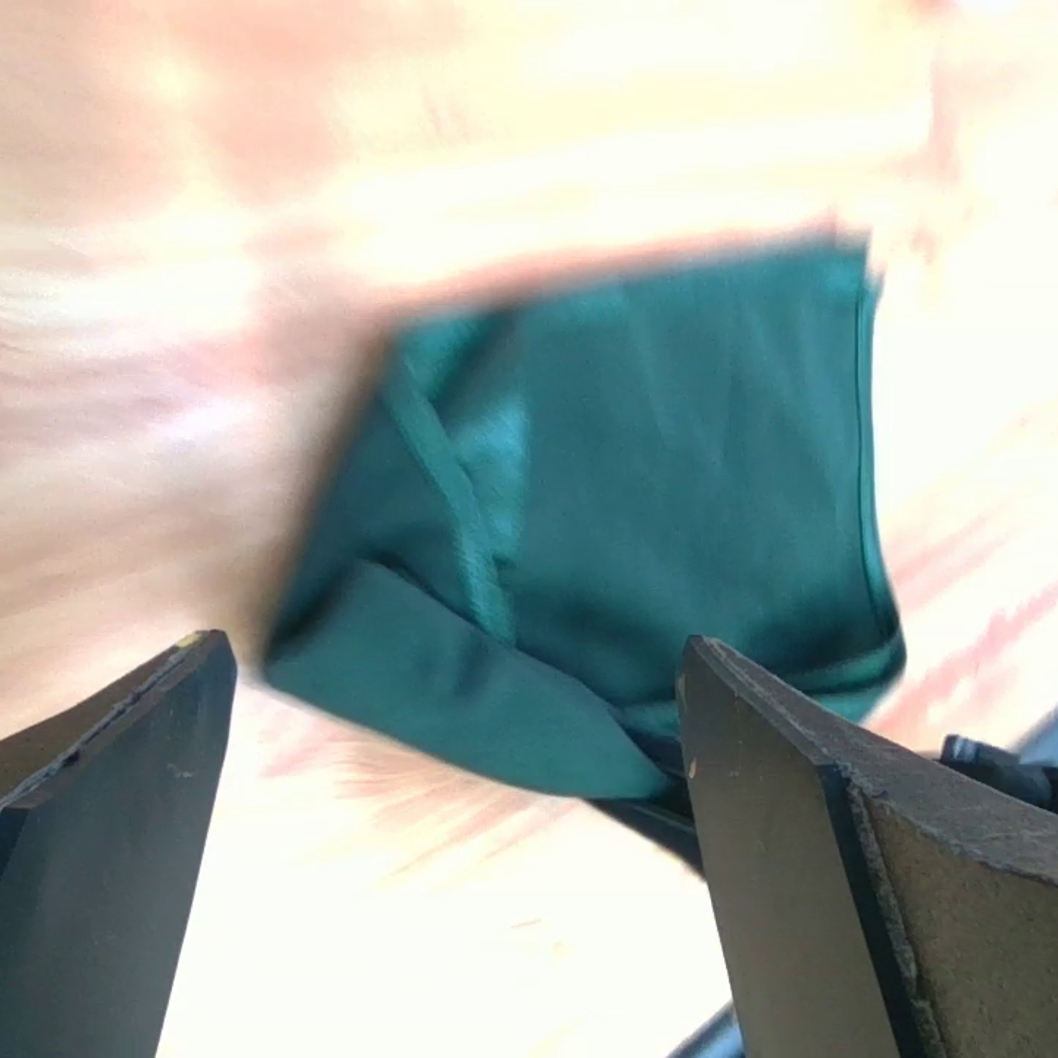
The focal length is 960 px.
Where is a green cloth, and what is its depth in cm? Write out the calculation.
Position in the image: (598, 504)
Edge pixels: (557, 294), (594, 797)
Apparent span = √((594 − 557)² + (797 − 294)²) = 504 px
Real span ≈ 13.8 cm
Depth = focal length × real span / apparent span = 960 × 13.8 / 504 = 26.3 cm
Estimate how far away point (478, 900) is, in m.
0.271
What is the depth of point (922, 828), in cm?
7.7
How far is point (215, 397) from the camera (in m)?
0.207
